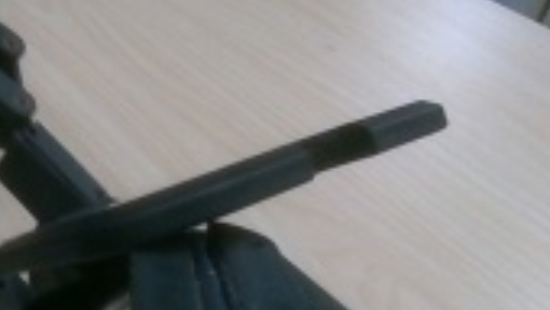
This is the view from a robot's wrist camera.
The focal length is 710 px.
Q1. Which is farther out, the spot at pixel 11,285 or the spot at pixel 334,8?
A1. the spot at pixel 334,8

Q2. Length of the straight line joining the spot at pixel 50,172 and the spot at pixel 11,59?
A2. 42 millimetres

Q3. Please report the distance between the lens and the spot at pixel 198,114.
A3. 384 millimetres

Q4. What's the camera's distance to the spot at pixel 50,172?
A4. 201 millimetres

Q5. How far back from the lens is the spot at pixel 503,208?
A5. 375 millimetres

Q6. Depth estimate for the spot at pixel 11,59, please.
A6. 215 millimetres

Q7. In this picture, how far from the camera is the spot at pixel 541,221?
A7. 374 millimetres

